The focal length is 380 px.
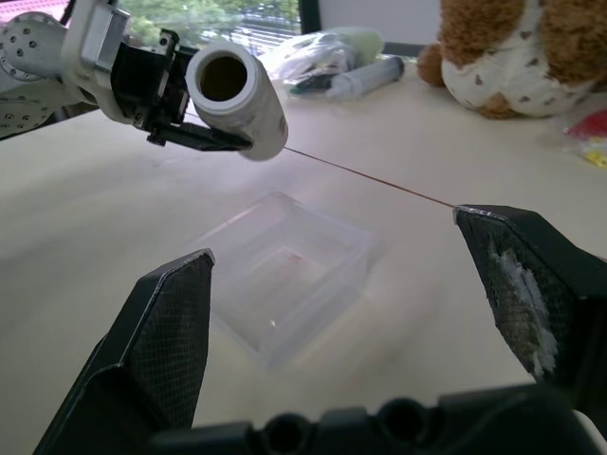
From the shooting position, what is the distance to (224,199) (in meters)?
0.36

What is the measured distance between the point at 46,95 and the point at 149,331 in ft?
0.91

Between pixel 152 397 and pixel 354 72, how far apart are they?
63.0 centimetres

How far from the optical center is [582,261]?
0.06 m

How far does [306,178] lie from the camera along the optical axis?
397 mm

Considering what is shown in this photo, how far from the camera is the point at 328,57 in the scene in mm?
657

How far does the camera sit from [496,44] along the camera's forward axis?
1.326 feet

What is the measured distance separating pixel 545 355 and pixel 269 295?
0.20m

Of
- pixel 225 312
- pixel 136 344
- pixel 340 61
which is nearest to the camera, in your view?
pixel 136 344

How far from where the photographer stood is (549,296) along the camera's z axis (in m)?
0.06

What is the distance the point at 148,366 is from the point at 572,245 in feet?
0.26

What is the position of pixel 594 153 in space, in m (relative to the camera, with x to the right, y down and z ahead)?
(0.278, -0.066, 0.347)

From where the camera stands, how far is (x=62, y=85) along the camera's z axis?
0.26 meters

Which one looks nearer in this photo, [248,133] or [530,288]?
[530,288]

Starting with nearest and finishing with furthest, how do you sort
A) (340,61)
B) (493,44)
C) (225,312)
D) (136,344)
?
(136,344) < (225,312) < (493,44) < (340,61)

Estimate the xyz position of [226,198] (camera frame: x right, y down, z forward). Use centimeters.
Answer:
(-6.9, -2.5, 36.3)

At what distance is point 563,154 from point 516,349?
376mm

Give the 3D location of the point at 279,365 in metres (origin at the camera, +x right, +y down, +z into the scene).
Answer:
(-0.010, 0.079, 0.209)

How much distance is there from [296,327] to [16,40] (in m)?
0.26

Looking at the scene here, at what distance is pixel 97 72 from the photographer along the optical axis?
231 millimetres

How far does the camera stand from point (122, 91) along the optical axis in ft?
0.78

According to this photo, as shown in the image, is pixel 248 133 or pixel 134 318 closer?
pixel 134 318
